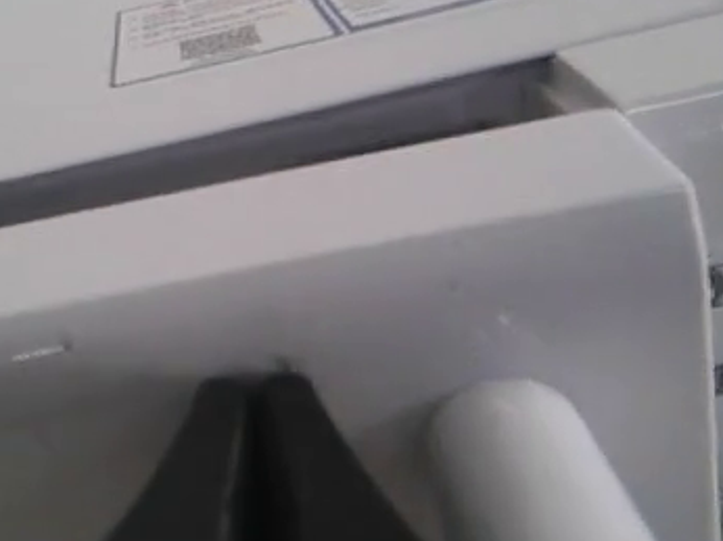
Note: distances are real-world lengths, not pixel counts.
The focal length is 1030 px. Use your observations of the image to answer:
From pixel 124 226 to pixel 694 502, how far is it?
7.9cm

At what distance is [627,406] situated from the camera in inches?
5.10

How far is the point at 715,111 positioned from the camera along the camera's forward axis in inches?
5.69

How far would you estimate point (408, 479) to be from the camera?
12.8cm

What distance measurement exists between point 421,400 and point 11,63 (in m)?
0.142

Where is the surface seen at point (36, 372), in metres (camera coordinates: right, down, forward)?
(-0.037, 0.012, 0.117)

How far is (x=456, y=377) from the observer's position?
0.124 metres

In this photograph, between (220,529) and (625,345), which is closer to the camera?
(220,529)

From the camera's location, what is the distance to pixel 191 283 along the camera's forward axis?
0.115 m

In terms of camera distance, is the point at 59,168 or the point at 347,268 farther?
the point at 59,168

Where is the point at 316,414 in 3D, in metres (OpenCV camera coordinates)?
(-0.005, 0.015, 0.107)

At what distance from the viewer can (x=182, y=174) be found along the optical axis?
0.529 feet

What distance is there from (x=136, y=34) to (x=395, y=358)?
132mm

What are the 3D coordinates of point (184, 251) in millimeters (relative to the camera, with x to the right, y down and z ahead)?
(-21, -2, 121)

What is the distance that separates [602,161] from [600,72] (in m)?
0.033

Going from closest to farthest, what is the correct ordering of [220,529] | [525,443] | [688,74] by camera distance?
[220,529] < [525,443] < [688,74]

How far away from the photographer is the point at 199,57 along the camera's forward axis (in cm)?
19.7

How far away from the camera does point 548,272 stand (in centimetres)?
12.0

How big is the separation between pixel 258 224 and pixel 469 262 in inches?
1.00

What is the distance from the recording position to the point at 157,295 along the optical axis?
0.115 m

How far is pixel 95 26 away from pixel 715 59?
0.481 ft

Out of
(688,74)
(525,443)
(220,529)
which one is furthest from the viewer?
(688,74)

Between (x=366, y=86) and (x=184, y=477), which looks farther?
(x=366, y=86)
